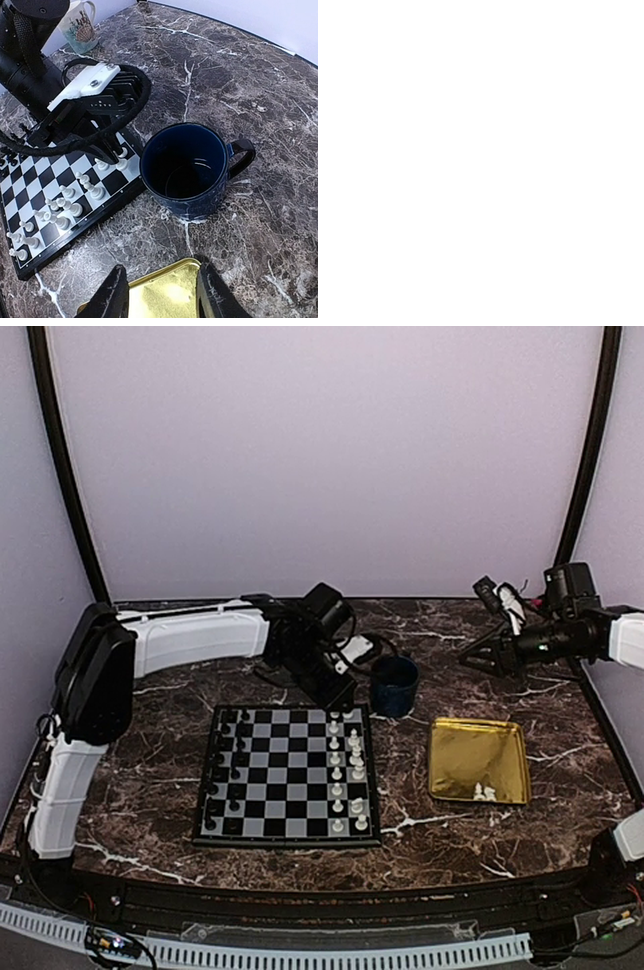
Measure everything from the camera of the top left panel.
> What's the distance between the tray at pixel column 167, row 301 and the point at column 290, row 71?
42.0 cm
> How far back from the lens is the point at column 170, row 228?
27.4 cm
> Which one is less deep in the scene, the point at column 290, row 71 or the tray at pixel column 167, row 301?
the tray at pixel column 167, row 301
